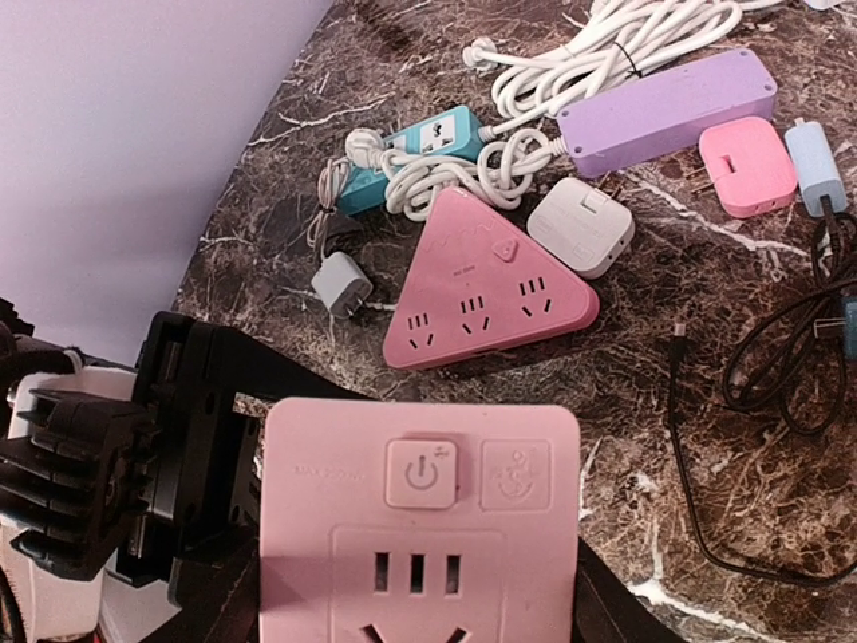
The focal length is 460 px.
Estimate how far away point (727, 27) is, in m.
0.217
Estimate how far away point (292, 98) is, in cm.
59.8
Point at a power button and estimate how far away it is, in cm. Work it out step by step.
Location: (421, 465)
Edge pixels: (387, 474), (455, 474)
Span in the image = 455 - 387 = 68 px
Actual span: about 1.2 cm
Distance from the camera = focal length * actual span / span in the image = 460 * 1.2 / 68 = 8.1 cm
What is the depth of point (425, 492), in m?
0.075
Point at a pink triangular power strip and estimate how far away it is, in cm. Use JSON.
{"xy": [484, 291], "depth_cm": 29.1}
